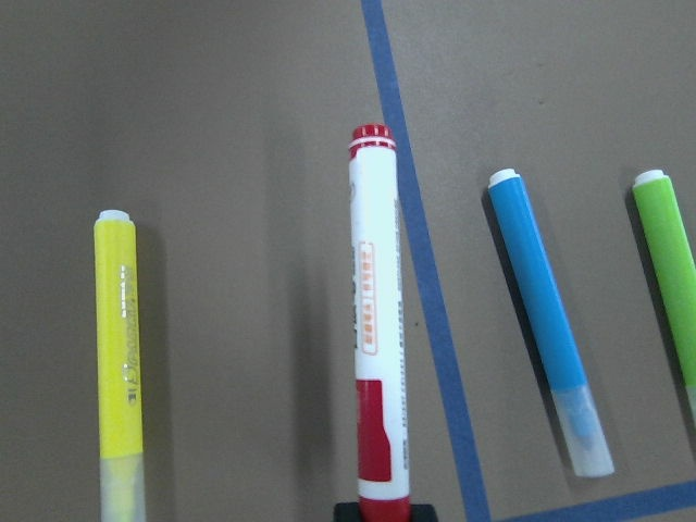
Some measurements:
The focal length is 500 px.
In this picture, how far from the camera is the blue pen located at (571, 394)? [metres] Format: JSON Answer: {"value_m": 0.204}
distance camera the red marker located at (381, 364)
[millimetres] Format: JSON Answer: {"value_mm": 137}
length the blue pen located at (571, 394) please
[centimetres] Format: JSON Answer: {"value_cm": 13.3}
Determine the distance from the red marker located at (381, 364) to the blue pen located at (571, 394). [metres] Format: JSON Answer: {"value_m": 0.108}
